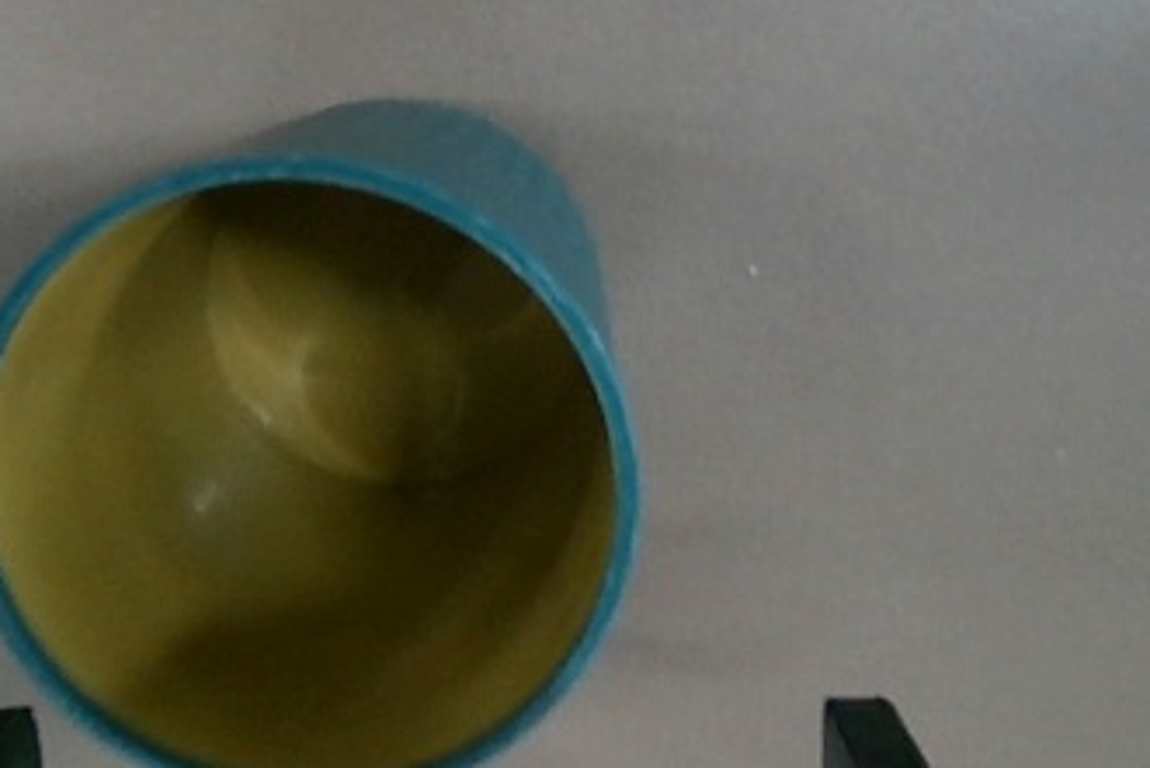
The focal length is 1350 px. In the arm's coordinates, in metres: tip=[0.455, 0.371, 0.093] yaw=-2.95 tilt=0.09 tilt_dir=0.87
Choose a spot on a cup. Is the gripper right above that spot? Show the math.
Cup: pixel (300, 456)
Where the gripper would land: (483, 518)
Gap right in the image ≈ -0.035 m
Gap up in the image ≈ 0.006 m
Image right, in the arm's axes = (cos(yaw), sin(yaw)) = (cos(-2.95), sin(-2.95)) = (-0.982, -0.190)
Image up, in the arm's axes = (-sin(yaw), cos(yaw)) = (0.190, -0.982)
Move = gap right × image right + gap up × image up = -0.035 × (-0.982, -0.190) + 0.006 × (0.190, -0.982) = (0.036, 0.001) m
Goal = tip + move = (0.455, 0.371) + (0.036, 0.001) = (0.491, 0.372) m
Length of the move = √(0.036² + 0.001²) = 0.036 m
Lined up (within 0.02 m)? 0.036 ≥ 0.02, so no
